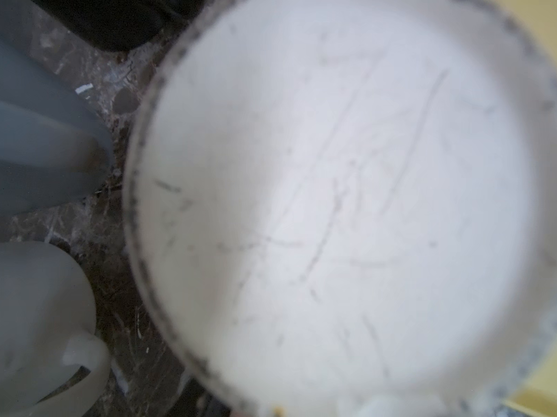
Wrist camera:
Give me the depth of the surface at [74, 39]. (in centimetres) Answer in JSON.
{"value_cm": 16}
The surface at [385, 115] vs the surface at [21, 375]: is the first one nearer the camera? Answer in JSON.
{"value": true}
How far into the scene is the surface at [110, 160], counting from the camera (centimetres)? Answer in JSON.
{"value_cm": 15}
